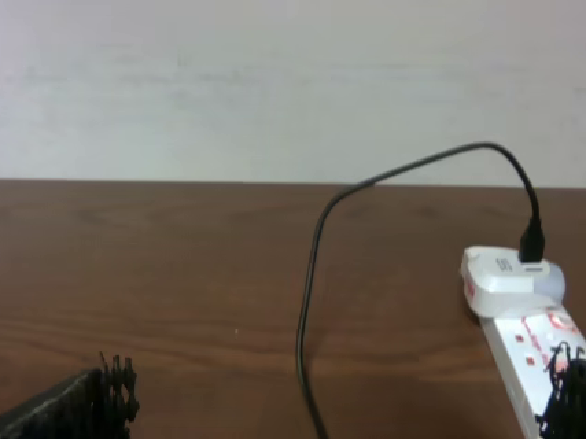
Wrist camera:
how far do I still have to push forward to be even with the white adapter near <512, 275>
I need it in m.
Around 0.218 m forward.
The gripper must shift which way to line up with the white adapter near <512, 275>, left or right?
Right, as far as I can tell.
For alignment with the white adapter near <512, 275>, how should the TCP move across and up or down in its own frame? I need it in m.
Shift 0.135 m right and 0.085 m down.
